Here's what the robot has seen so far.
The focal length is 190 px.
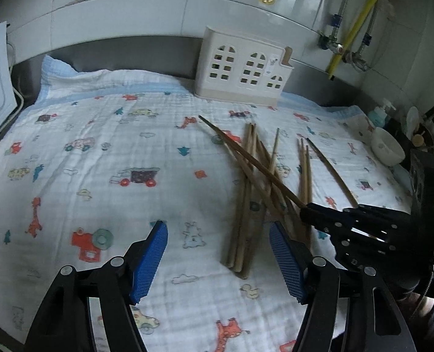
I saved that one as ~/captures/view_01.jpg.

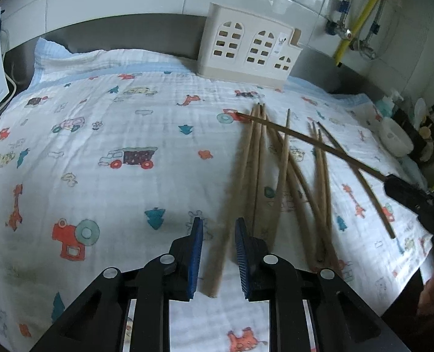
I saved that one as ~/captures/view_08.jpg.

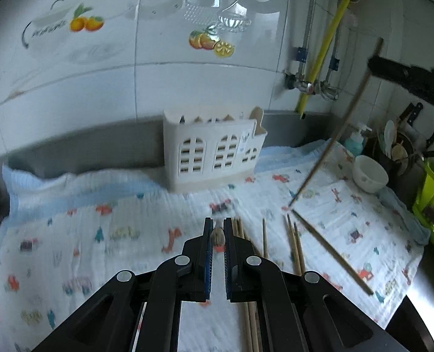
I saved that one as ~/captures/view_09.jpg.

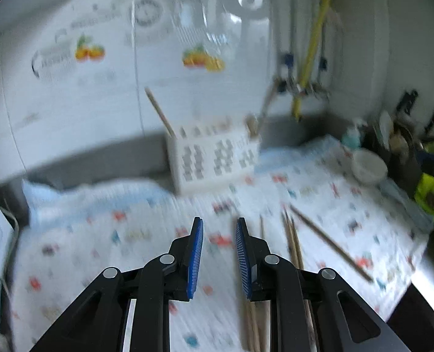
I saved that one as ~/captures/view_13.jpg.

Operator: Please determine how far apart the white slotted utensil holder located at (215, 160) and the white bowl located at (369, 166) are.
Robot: roughly 48.2 centimeters
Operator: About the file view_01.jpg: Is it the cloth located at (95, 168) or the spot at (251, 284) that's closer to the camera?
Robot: The closer one is the spot at (251, 284).
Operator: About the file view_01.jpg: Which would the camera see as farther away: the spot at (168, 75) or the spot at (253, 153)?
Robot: The spot at (168, 75) is further.
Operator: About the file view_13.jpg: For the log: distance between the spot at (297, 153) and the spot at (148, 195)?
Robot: That's roughly 46.0 centimeters.
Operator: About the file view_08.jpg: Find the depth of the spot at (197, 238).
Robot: Looks like 10.0 centimeters.
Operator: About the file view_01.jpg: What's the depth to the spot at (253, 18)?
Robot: About 31.9 centimeters from the camera.
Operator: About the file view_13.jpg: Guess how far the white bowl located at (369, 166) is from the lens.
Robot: I'd estimate 44.3 centimeters.
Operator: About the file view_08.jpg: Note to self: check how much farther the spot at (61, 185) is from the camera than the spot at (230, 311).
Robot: Approximately 2.5 centimeters.
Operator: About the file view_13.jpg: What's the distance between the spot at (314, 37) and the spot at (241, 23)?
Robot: I get 20.8 centimeters.
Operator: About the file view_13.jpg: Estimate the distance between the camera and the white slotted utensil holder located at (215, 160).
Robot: Its depth is about 36.1 centimeters.
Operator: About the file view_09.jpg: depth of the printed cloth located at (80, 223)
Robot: That's 25.6 centimeters.
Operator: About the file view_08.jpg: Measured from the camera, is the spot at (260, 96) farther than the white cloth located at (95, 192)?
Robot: yes
